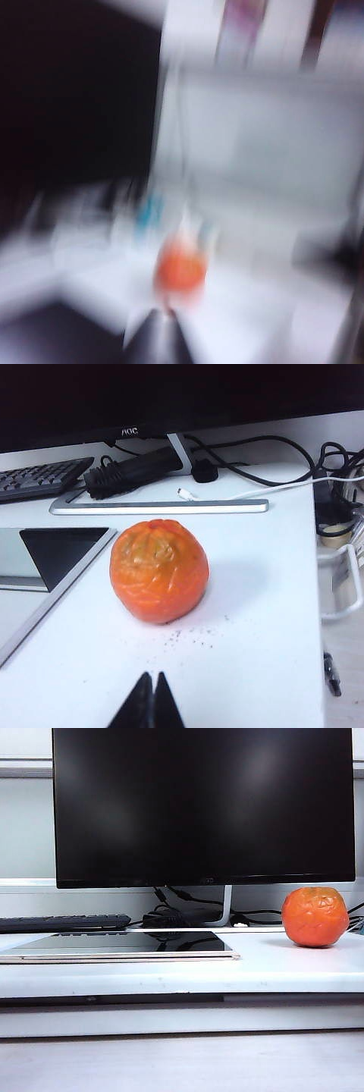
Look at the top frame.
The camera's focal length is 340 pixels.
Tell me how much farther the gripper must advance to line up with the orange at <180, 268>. 29.5 centimetres.
